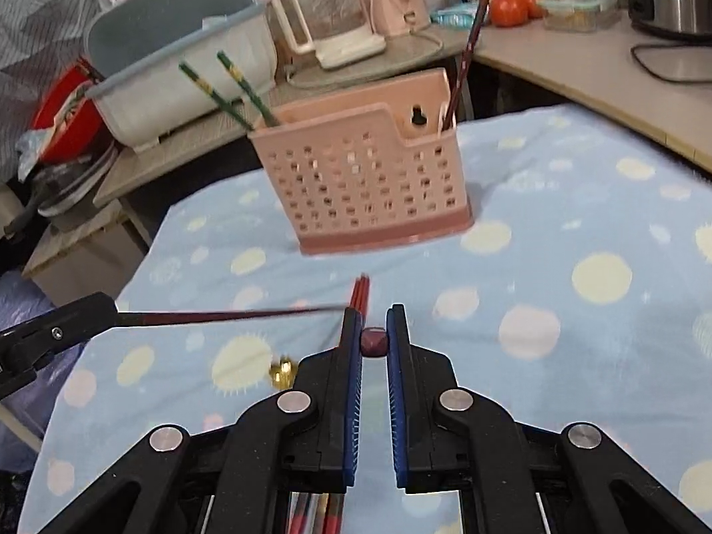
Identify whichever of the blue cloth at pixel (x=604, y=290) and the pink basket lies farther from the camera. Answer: the pink basket
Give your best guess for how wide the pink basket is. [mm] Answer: 180 mm
